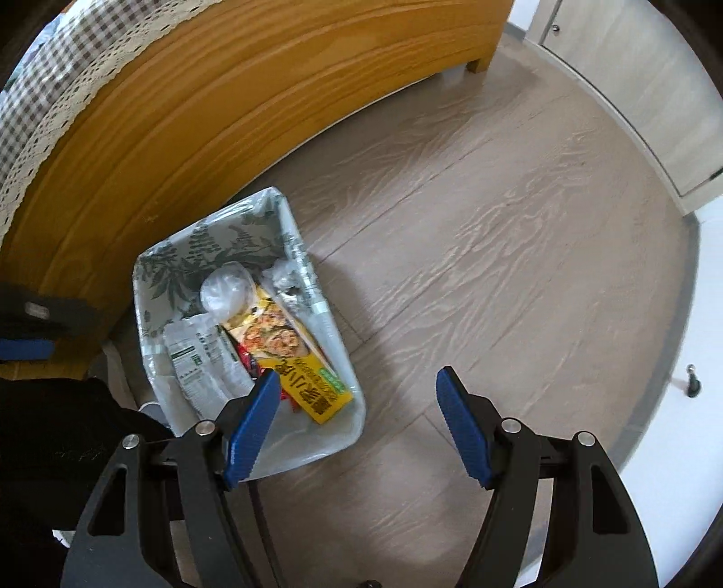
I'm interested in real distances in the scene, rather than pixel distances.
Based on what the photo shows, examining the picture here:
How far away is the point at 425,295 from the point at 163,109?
0.426 m

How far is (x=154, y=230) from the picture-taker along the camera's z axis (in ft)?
1.044

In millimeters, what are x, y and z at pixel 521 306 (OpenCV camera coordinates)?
(262, 11, 398)

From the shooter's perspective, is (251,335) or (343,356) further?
(251,335)

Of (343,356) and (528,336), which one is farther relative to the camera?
(528,336)

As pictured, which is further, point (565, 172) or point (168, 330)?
point (565, 172)

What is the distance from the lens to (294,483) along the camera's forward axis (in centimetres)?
37.0

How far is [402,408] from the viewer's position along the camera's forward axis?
0.383 metres

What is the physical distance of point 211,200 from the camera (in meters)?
0.372

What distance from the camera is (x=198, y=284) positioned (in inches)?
13.35

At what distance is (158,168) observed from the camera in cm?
24.6

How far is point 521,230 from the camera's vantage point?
0.422 m

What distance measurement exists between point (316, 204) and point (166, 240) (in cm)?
26.0

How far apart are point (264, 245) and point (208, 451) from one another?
276mm

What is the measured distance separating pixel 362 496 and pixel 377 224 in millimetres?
439

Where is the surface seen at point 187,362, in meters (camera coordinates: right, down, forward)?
(-0.202, 0.074, 0.278)

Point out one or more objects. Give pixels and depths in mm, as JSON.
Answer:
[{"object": "leaf-printed bag", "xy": [199, 244], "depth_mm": 268}, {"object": "glossy yellow plastic wrapper", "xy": [289, 358], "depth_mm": 325}]

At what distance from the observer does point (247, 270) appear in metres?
0.361
